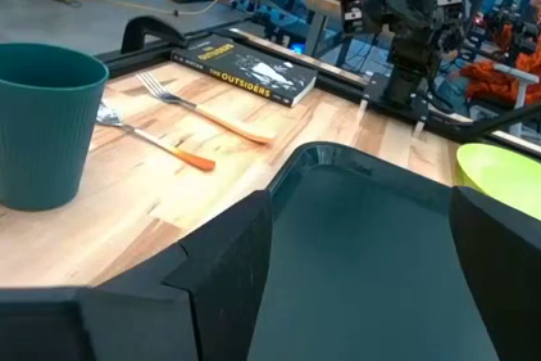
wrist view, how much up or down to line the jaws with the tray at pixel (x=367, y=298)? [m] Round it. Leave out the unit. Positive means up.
-0.18
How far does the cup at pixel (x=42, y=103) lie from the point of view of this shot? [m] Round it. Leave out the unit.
0.26
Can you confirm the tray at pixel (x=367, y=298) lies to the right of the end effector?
yep
